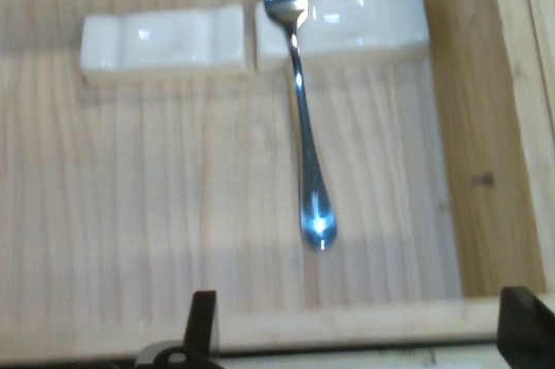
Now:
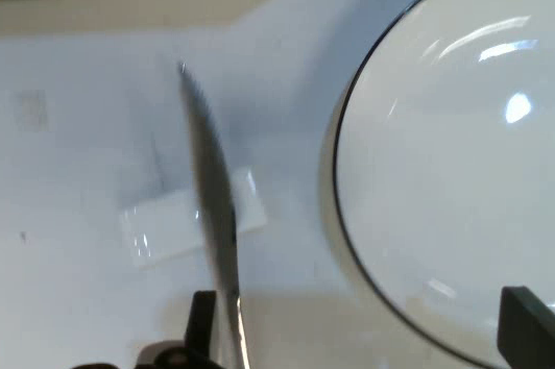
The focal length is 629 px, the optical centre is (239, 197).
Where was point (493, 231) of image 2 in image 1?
out of view
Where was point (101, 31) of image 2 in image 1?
out of view
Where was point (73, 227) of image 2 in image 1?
out of view
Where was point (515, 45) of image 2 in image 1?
out of view
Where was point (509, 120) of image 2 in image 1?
out of view
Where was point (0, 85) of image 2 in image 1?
out of view
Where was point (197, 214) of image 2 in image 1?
out of view
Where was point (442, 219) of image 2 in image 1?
out of view
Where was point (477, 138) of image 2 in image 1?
out of view
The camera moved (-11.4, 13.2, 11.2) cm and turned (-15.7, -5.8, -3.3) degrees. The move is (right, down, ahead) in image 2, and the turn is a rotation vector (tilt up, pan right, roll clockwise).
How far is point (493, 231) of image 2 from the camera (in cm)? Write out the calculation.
In image 1: out of view, so can't triangulate
Depth ≈ 29.4 cm
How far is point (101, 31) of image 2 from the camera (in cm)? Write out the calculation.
In image 1: out of view, so can't triangulate
Depth ≈ 33.2 cm
